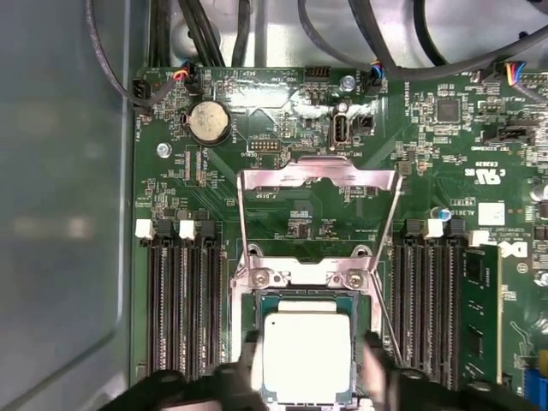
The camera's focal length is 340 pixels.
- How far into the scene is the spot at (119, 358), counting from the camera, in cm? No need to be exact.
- Approximately 17 cm.
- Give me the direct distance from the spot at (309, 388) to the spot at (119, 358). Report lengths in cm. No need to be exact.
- Approximately 9 cm.
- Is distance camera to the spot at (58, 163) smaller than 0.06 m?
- No.
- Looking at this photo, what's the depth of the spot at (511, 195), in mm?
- Approximately 172 mm.
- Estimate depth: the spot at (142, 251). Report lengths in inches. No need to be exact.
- Approximately 7 in.
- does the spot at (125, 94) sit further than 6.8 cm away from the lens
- Yes.
